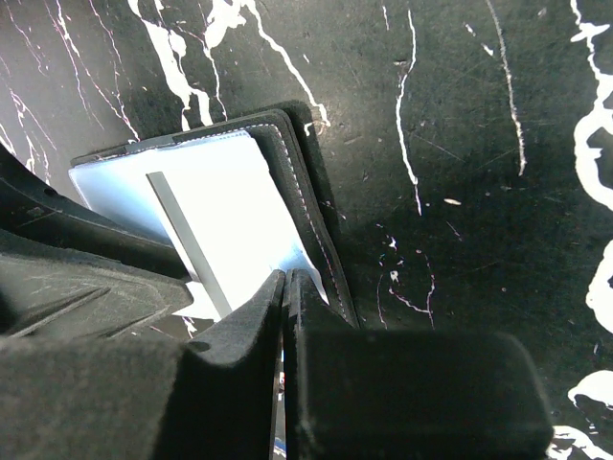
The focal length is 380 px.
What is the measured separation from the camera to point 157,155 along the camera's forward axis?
15.3cm

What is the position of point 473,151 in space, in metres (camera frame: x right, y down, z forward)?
(0.043, -0.021, 0.096)

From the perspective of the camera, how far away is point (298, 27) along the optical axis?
0.105m

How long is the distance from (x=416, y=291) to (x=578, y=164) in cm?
6.2

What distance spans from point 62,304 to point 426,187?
15.6cm

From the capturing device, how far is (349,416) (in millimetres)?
33

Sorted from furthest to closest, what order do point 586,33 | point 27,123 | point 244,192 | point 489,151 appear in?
point 27,123, point 244,192, point 489,151, point 586,33

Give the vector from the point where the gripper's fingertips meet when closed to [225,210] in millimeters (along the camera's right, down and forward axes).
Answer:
(-24, -26, 0)

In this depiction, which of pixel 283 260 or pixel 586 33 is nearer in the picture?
pixel 586 33

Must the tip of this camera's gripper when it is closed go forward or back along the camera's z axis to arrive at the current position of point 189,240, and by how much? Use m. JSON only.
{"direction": "forward", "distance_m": 0.024}

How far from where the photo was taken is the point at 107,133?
0.186 metres

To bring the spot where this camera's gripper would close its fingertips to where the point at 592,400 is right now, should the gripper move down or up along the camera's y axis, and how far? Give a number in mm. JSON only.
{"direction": "down", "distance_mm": 34}

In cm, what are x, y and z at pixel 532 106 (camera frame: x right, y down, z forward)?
(5.1, -2.9, 8.4)

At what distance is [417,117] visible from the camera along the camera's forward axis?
10.0 cm

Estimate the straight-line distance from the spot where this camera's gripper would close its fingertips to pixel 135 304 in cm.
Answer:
7.3

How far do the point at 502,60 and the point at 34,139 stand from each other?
26.7 centimetres

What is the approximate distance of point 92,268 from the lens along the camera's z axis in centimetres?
15.5

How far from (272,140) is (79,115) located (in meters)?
0.131

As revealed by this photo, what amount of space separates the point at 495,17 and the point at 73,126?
206mm

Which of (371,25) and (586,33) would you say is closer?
(586,33)

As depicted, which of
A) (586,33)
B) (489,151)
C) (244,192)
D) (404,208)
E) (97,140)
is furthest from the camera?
(97,140)

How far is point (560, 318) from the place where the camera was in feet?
0.347

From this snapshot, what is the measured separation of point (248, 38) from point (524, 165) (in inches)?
3.42

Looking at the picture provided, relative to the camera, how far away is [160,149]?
150mm

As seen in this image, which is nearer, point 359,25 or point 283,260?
point 359,25

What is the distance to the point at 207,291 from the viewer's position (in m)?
0.190

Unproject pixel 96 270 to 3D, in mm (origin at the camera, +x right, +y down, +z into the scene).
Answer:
(-88, 15, 156)
